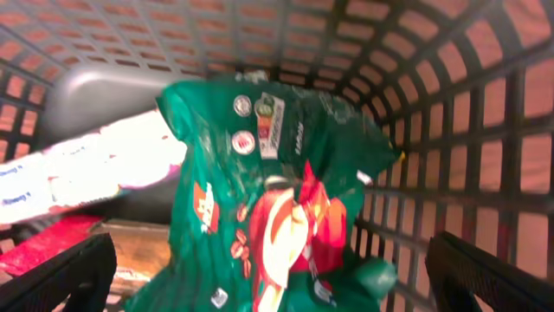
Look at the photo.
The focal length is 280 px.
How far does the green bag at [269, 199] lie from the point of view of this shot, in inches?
about 6 inches
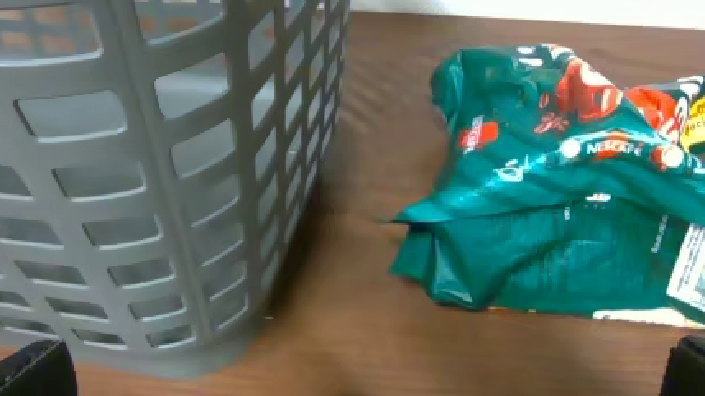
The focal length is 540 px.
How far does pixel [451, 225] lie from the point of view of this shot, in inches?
about 10 inches
